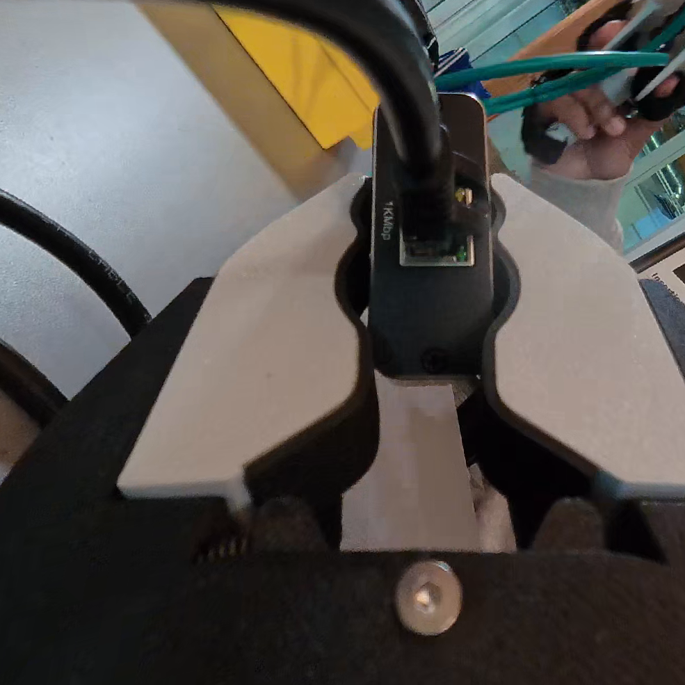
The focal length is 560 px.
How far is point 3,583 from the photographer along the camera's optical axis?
0.068m

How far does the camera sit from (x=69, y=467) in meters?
0.076

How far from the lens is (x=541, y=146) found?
0.379 metres

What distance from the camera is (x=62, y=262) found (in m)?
0.158

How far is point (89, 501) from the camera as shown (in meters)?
0.073

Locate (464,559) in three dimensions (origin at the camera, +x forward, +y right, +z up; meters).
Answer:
(0.058, 0.013, -0.019)

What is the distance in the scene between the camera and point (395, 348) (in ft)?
0.314

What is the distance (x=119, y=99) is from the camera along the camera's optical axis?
8.73 inches

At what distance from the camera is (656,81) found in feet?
1.005

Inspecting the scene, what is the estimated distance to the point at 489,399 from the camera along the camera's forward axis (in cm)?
7.4
